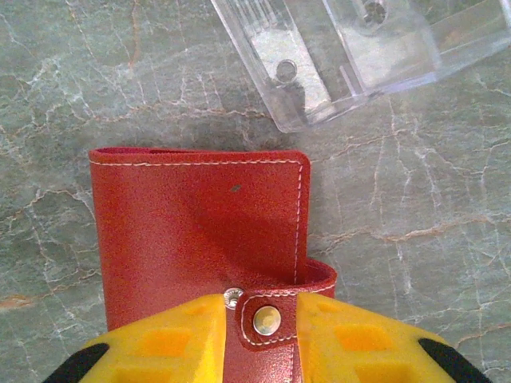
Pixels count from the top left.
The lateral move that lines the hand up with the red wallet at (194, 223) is 2 cm to the left.
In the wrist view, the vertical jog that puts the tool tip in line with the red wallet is 2 cm up.
